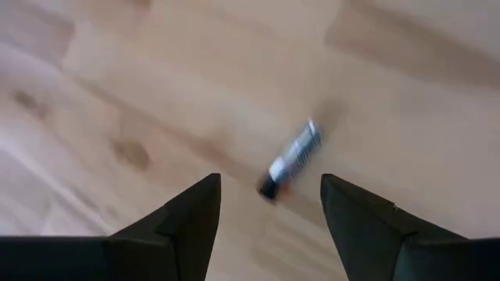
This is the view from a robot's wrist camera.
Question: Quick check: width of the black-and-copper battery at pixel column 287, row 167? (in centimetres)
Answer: About 1.4 cm.

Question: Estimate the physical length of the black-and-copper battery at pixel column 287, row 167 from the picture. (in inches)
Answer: About 2.0 in.

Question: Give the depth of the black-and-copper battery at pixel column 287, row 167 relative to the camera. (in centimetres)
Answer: About 14.7 cm.

